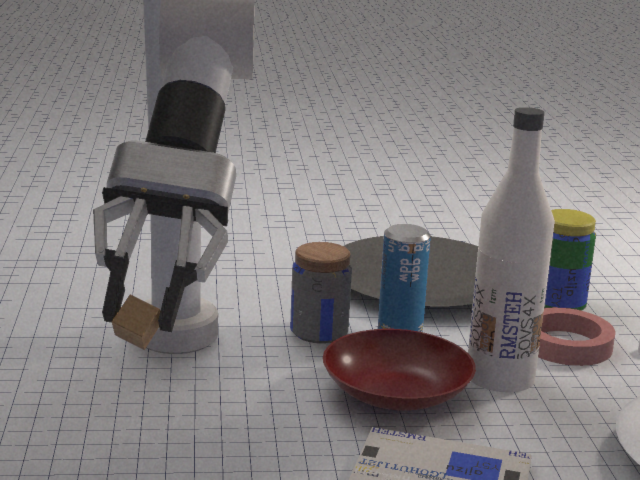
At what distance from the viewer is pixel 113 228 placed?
5.383 ft

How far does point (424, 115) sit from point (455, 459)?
1354mm

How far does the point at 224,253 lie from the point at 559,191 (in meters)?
0.63

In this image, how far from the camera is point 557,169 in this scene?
201.5 cm

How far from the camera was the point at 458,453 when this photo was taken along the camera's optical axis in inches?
42.48

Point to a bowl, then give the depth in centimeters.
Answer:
(398, 368), 125.3 centimeters

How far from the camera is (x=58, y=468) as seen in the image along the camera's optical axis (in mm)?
1046

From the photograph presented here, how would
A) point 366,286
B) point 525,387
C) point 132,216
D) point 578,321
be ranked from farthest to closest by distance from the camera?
point 366,286, point 578,321, point 525,387, point 132,216

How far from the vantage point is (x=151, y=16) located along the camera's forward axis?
1111mm

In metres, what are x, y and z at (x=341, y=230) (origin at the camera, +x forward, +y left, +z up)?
(1.674, -0.032, 0.014)

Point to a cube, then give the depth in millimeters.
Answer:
[136,322], 847 millimeters

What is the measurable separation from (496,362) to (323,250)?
23.9 centimetres

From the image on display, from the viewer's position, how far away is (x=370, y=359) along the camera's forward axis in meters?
1.25

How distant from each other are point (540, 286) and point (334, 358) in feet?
0.76

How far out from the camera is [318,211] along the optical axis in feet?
5.74

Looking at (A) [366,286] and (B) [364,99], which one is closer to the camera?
(A) [366,286]

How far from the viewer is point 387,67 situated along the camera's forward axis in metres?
2.77

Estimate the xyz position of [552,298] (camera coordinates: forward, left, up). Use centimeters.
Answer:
(141.0, -28.9, -7.3)

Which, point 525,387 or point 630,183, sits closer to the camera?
point 525,387
